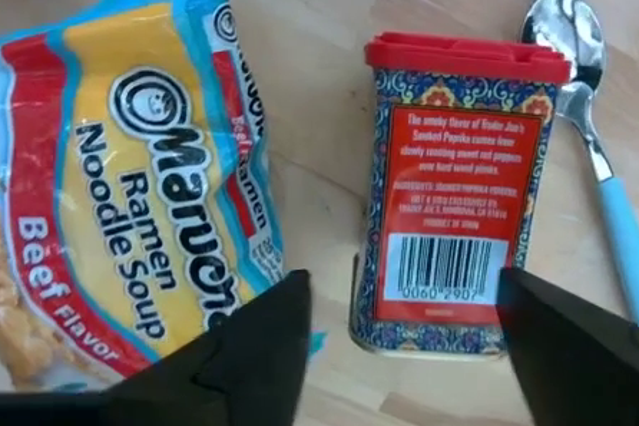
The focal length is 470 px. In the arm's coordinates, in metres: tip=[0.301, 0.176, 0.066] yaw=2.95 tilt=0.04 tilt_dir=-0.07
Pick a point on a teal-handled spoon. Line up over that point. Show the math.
Teal-handled spoon: at (589, 132)
Spot straight below the gripper: (415, 274)
Offset right in the picture ≈ 0.064 m
Offset up in the picture ≈ 0.025 m
Picture right, in the arm's axes = (cos(yaw), sin(yaw)) = (cos(2.95), sin(2.95)) = (-0.982, 0.190)
Picture up, in the arm's axes = (-sin(yaw), cos(yaw)) = (-0.190, -0.982)
Move = offset right × picture right + offset up × picture up = 0.064 × (-0.982, 0.190) + 0.025 × (-0.190, -0.982) = (-0.068, -0.012) m
Goal = tip + move = (0.301, 0.176) + (-0.068, -0.012) = (0.233, 0.164) m
Length of the move = √((-0.068)² + (-0.012)²) = 0.069 m
Lined up before the move (within 0.02 m)? 0.069 ≥ 0.02, so no
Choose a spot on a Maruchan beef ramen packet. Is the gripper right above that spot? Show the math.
Maruchan beef ramen packet: at (103, 191)
Spot straight below the gripper: (415, 274)
Offset right in the picture ≈ -0.090 m
Offset up in the picture ≈ 0.014 m
Picture right, in the arm's axes = (cos(yaw), sin(yaw)) = (cos(2.95), sin(2.95)) = (-0.982, 0.190)
Picture up, in the arm's axes = (-sin(yaw), cos(yaw)) = (-0.190, -0.982)
Move = offset right × picture right + offset up × picture up = -0.090 × (-0.982, 0.190) + 0.014 × (-0.190, -0.982) = (0.086, -0.031) m
Goal = tip + move = (0.301, 0.176) + (0.086, -0.031) = (0.387, 0.145) m
Length of the move = √(0.086² + (-0.031)²) = 0.091 m
Lined up (within 0.02 m)? 0.091 ≥ 0.02, so no
